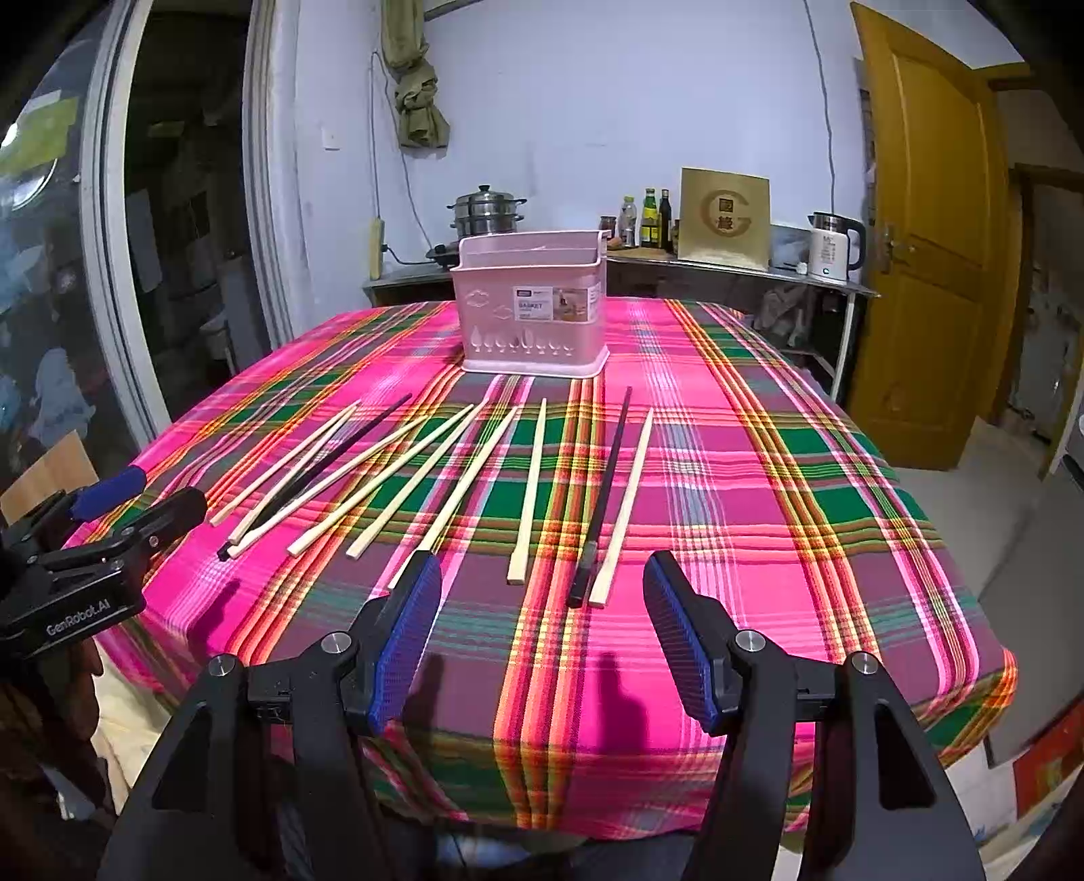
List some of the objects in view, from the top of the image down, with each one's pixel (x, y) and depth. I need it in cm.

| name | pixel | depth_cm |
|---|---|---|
| gold cardboard box | [725, 217] | 103.3 |
| clear plastic bottle | [627, 224] | 147.7 |
| yellow-green bottle | [650, 237] | 146.6 |
| white electric kettle | [830, 242] | 95.4 |
| pink plastic basket | [528, 303] | 37.3 |
| black chopstick | [300, 482] | 27.0 |
| light wooden chopstick | [429, 540] | 21.6 |
| light wooden chopstick | [518, 560] | 20.3 |
| black chopstick | [576, 593] | 18.5 |
| light wooden chopstick | [597, 597] | 17.9 |
| plaid tablecloth | [525, 709] | 13.7 |

